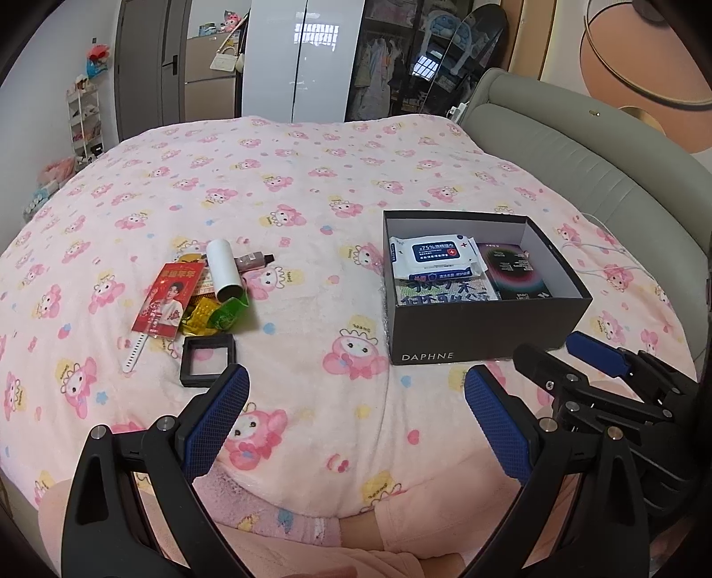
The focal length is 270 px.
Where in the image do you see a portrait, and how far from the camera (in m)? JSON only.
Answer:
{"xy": [167, 302], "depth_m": 0.332}

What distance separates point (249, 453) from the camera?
234 mm

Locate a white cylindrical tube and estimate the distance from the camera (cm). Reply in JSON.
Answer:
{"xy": [225, 271], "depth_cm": 35.6}

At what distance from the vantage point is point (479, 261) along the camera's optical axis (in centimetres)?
41.4

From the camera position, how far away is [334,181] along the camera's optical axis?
70.6 centimetres

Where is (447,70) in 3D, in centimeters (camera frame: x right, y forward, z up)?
(71.3, 149.5, 168.9)

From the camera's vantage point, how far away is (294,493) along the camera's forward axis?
0.720ft

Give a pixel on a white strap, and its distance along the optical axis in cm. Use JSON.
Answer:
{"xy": [134, 354], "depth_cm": 26.6}

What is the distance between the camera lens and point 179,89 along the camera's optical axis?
157.5 centimetres

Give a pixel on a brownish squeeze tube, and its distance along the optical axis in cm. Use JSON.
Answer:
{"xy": [254, 262], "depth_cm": 43.0}

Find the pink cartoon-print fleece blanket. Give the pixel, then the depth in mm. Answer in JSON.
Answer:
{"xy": [312, 186], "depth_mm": 662}

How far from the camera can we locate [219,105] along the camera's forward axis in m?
1.526

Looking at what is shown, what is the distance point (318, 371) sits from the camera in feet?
1.047

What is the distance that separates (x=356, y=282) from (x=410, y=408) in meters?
0.218

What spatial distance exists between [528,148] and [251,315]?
1098mm

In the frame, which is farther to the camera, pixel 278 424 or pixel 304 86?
pixel 304 86

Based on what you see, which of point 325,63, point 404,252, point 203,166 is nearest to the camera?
point 404,252

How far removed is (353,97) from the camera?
164.6 centimetres

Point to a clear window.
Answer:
(208, 359)

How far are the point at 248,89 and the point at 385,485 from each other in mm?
2186

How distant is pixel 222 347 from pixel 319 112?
1.928 m

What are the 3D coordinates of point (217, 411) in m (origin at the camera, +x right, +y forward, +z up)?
(-0.045, 0.076, -0.041)

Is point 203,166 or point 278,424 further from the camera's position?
point 203,166
